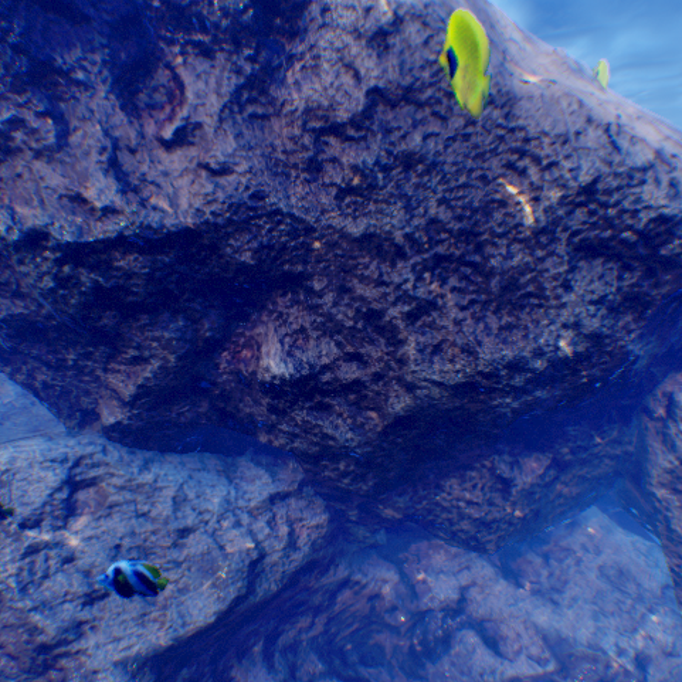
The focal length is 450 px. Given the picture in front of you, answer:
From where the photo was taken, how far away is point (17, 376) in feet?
15.7

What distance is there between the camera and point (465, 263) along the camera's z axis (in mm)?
4139

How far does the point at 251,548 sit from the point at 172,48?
203 inches

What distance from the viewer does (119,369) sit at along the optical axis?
4505 mm

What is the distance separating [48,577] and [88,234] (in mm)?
3434

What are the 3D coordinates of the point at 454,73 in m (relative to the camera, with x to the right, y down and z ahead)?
(0.57, -1.36, 2.51)

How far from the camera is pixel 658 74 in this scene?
17.8m

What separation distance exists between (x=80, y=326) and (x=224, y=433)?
236cm

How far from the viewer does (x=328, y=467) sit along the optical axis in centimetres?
503

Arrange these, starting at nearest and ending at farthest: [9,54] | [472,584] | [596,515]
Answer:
[9,54]
[472,584]
[596,515]

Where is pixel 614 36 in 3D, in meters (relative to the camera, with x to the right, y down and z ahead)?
(8.03, -8.96, 15.07)

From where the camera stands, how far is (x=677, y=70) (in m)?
17.4

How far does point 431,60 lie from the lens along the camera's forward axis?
3835 mm

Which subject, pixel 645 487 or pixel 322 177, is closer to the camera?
pixel 322 177

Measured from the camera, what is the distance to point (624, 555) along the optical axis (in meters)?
7.72

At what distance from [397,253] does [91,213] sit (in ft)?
8.60

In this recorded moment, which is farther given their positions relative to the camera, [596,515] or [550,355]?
[596,515]

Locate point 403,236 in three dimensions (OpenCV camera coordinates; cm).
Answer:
(52, -89, 410)

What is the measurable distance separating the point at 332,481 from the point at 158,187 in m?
3.58

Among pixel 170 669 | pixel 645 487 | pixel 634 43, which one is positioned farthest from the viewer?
pixel 634 43

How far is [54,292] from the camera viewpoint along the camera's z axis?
3.77 metres

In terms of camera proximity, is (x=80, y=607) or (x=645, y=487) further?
(x=645, y=487)

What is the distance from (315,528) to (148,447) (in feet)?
7.56
